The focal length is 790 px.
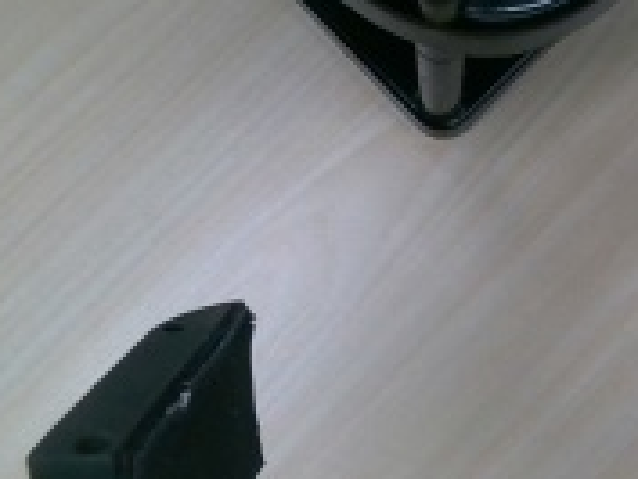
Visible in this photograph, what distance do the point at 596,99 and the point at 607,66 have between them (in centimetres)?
1.3

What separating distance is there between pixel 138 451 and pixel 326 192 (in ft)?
0.792

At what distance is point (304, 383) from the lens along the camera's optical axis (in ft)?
0.989

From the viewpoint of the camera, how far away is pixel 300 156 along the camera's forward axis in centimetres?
30.9

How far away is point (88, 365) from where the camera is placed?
0.313m

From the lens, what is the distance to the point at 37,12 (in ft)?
1.073

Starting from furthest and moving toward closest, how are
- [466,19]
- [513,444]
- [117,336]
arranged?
[117,336] > [513,444] > [466,19]

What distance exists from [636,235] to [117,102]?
206mm

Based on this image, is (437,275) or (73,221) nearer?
(437,275)

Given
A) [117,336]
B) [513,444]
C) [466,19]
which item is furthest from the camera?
[117,336]

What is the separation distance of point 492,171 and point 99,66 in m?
0.156

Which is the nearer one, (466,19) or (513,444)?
(466,19)

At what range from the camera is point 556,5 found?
19.9 cm

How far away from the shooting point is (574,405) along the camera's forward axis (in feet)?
0.940

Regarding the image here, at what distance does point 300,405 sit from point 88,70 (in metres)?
0.153

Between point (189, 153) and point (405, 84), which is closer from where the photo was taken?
point (405, 84)

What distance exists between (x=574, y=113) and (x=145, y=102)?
16.5 cm

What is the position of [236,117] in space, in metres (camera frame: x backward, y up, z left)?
(-0.314, 0.047, 0.030)

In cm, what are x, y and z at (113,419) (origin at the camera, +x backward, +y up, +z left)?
(-7.3, -1.6, 1.8)

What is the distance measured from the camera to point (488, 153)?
29.9 cm

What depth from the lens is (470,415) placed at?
29.2 cm

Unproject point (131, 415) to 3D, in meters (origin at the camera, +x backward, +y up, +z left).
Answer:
(-0.073, -0.016, 0.017)

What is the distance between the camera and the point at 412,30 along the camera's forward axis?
20.5 cm
